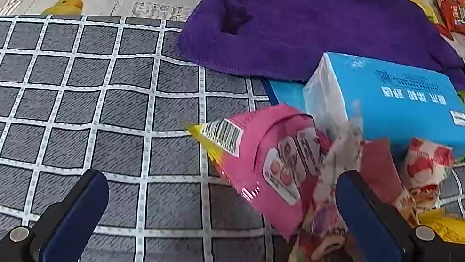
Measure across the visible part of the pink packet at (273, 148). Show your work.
Physical span ≈ 5.9 cm
Edge pixels: (234, 187), (307, 115)
Span in the image = √((307 - 234)² + (187 - 115)²) = 103 px
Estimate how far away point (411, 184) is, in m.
0.175
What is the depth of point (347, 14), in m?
0.372
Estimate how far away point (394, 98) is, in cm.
19.4
